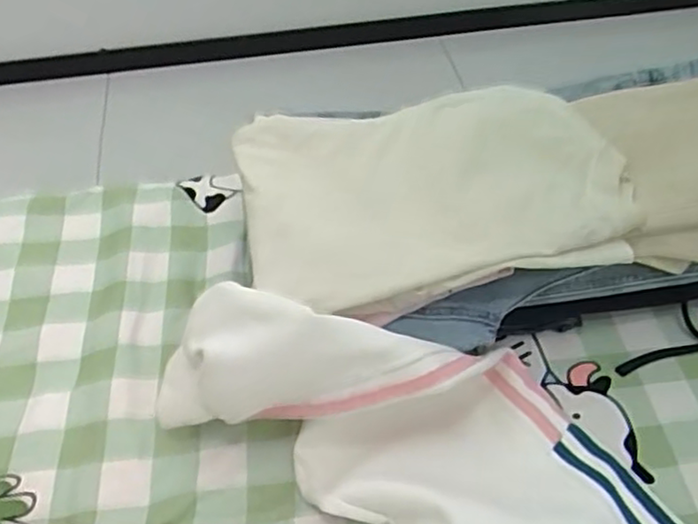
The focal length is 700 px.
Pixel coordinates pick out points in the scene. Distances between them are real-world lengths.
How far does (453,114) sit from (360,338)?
260mm

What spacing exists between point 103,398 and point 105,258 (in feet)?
0.55

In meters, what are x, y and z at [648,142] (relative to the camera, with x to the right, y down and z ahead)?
(0.274, -0.110, 0.644)

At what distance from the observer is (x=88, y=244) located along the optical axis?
74.6 centimetres

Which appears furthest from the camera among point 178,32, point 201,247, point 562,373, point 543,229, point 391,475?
point 178,32

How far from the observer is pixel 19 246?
733 millimetres

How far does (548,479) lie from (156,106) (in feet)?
4.93

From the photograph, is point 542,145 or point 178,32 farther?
point 178,32

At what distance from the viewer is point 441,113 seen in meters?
0.67

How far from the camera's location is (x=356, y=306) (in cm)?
55.7

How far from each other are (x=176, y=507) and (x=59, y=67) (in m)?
1.42

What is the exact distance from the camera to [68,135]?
5.903 ft

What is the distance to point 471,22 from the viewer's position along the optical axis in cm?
183.6

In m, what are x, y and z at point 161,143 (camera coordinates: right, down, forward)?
(-0.489, -0.308, 1.839)

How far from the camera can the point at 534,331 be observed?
2.174ft

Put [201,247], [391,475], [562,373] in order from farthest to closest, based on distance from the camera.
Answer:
[201,247]
[562,373]
[391,475]

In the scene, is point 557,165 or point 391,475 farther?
point 557,165

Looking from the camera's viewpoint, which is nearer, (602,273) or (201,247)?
(602,273)

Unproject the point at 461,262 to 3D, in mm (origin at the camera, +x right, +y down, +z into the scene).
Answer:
(88, 0, 555)

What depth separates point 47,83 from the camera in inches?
67.91

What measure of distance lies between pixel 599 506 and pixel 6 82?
64.52 inches

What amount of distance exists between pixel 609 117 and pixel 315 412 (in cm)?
39.8

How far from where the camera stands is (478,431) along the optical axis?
57.4cm
